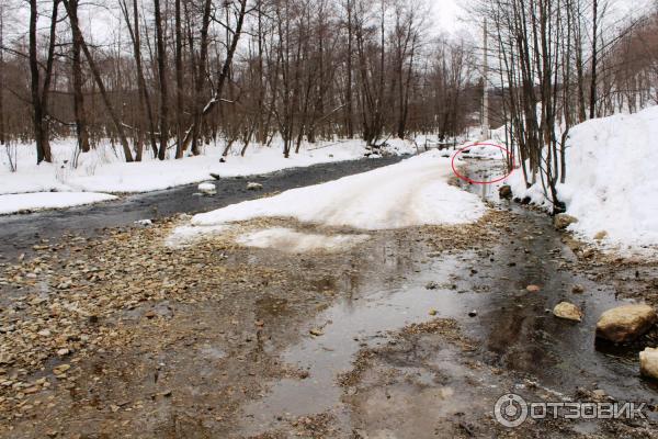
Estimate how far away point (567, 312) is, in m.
5.977
